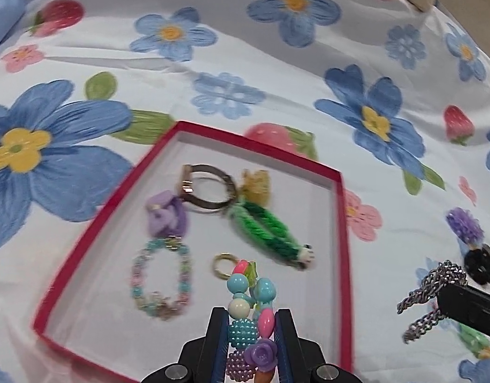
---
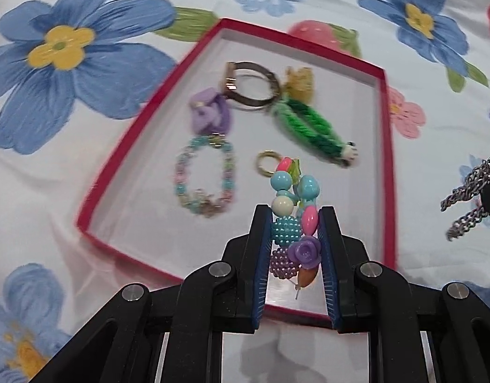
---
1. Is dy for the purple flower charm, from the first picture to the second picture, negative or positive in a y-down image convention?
negative
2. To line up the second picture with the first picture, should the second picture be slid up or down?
down
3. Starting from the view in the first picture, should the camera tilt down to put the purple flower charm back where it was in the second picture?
yes
